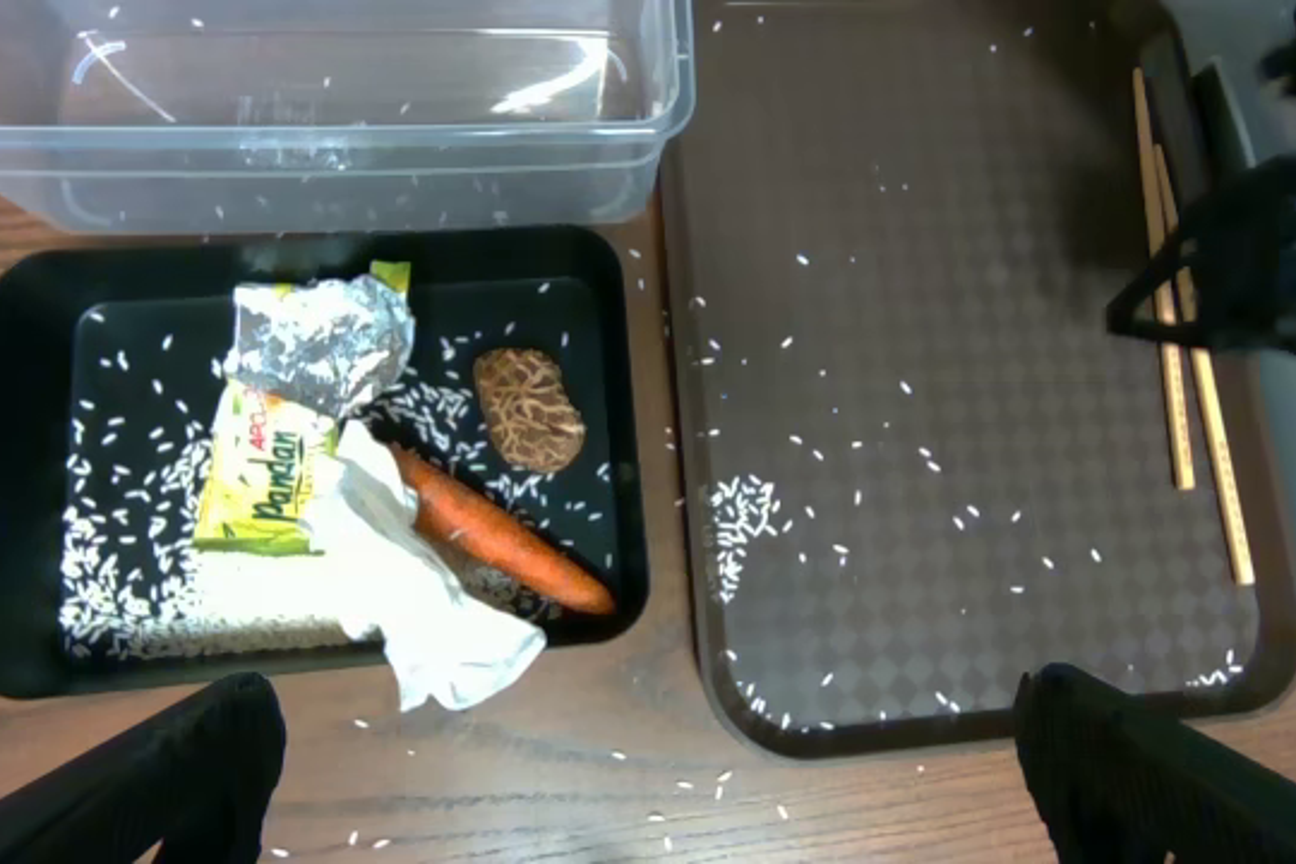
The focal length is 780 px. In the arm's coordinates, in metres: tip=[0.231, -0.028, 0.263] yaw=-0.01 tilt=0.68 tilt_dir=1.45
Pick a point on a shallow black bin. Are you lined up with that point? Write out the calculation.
Shallow black bin: pixel (22, 483)
Spot straight below the gripper: (593, 633)
Offset right in the picture ≈ -0.249 m
Offset up in the picture ≈ 0.059 m
Picture right, in the arm's axes = (cos(yaw), sin(yaw)) = (cos(-0.01), sin(-0.01)) = (1.000, -0.010)
Picture up, in the arm's axes = (-sin(yaw), cos(yaw)) = (0.010, 1.000)
Move = offset right * picture right + offset up * picture up = -0.249 * (1.000, -0.010) + 0.059 * (0.010, 1.000) = (-0.248, 0.061) m
New position = tip + move = (0.231, -0.028) + (-0.248, 0.061) = (-0.017, 0.033) m
Length of the move = sqrt((-0.248)^2 + 0.061^2) = 0.255 m
Lined up (within 0.02 m)? 0.255 >= 0.02, so no
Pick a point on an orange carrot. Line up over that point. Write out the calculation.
Orange carrot: pixel (498, 541)
Spot straight below the gripper: (593, 633)
Offset right in the picture ≈ -0.042 m
Offset up in the picture ≈ 0.039 m
Picture right, in the arm's axes = (cos(yaw), sin(yaw)) = (cos(-0.01), sin(-0.01)) = (1.000, -0.010)
Picture up, in the arm's axes = (-sin(yaw), cos(yaw)) = (0.010, 1.000)
Move = offset right * picture right + offset up * picture up = -0.042 * (1.000, -0.010) + 0.039 * (0.010, 1.000) = (-0.042, 0.039) m
New position = tip + move = (0.231, -0.028) + (-0.042, 0.039) = (0.189, 0.011) m
Length of the move = sqrt((-0.042)^2 + 0.039^2) = 0.057 m
Already lined up (within 0.02 m)? 0.057 >= 0.02, so no
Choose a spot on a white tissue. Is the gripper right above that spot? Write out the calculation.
White tissue: pixel (418, 603)
Spot straight below the gripper: (593, 633)
Offset right in the picture ≈ -0.067 m
Offset up in the picture ≈ 0.011 m
Picture right, in the arm's axes = (cos(yaw), sin(yaw)) = (cos(-0.01), sin(-0.01)) = (1.000, -0.010)
Picture up, in the arm's axes = (-sin(yaw), cos(yaw)) = (0.010, 1.000)
Move = offset right * picture right + offset up * picture up = -0.067 * (1.000, -0.010) + 0.011 * (0.010, 1.000) = (-0.067, 0.012) m
New position = tip + move = (0.231, -0.028) + (-0.067, 0.012) = (0.164, -0.016) m
Length of the move = sqrt((-0.067)^2 + 0.012^2) = 0.068 m
Lined up (within 0.02 m)? 0.068 >= 0.02, so no
